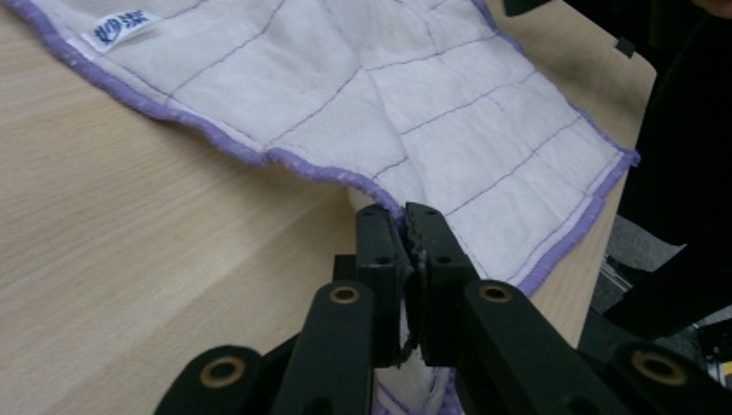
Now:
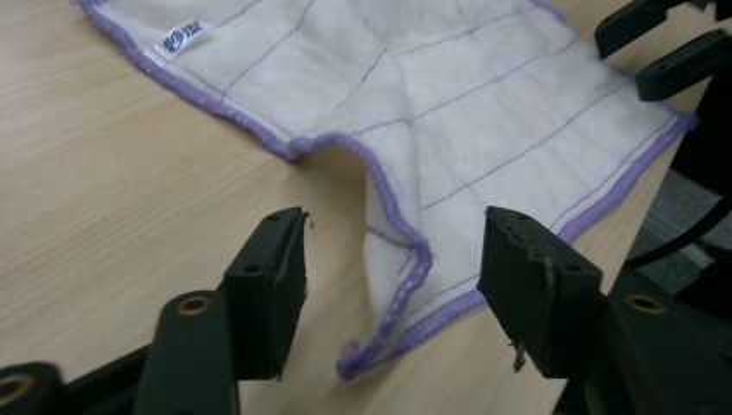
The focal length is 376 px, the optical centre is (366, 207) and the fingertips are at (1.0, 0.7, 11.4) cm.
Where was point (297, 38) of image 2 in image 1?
[263, 43]
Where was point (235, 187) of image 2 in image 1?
[182, 212]
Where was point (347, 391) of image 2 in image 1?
out of view
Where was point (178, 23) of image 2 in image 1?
[115, 10]
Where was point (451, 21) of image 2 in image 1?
[420, 41]
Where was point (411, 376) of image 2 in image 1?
out of view
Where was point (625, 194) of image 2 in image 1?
[589, 228]
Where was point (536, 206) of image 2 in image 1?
[511, 240]
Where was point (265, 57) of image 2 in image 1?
[223, 60]
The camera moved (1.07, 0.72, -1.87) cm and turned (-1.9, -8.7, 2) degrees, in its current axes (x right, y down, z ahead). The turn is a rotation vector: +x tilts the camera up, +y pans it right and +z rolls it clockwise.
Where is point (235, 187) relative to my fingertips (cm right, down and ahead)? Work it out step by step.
In image 1: (182, 212)
Lens distortion: small
Without the rotation = (182, 212) rotated by (1.9, 8.7, -2) degrees = (248, 205)
Disparity in y = 205 - 187 = 18 px
Pixels from centre = 205 - 207 = -2 px
Depth = (focal length × move down - pixels from centre × move ahead) / disparity = (376 × 0.72 - (-2) × (-1.87)) / 18 = (270.72 - 3.74) / 18 = 266.98 / 18 = 14.8 cm
Right of the camera = (x - centre x) × depth / focal length = (235 - 366) × 14.8 / 376 = -5.2 cm
Down from the camera = (y - centre y) × depth / focal length = (187 - 207) × 14.8 / 376 = -0.8 cm
From the fingertips = (right, down, depth) - fingertips = (-5.2, -0.8, 14.8) - (1.0, 0.7, 11.4) = (-6.2, -1.5, 3.4) cm
Between the fingers? no
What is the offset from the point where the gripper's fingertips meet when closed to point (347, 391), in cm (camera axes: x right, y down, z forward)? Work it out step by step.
In image 1: out of view, so can't triangulate
Depth ≈ 11.4 cm
Right of the camera = (x - centre x) × depth / focal length = (347 - 366) × 11.4 / 376 = -0.6 cm
Down from the camera = (y - centre y) × depth / focal length = (391 - 207) × 11.4 / 376 = 5.6 cm
From the fingertips = (right, down, depth) - fingertips = (-0.6, 5.6, 11.4) - (1.0, 0.7, 11.4) = (-1.6, 4.9, 0.0) cm
Between the fingers? no
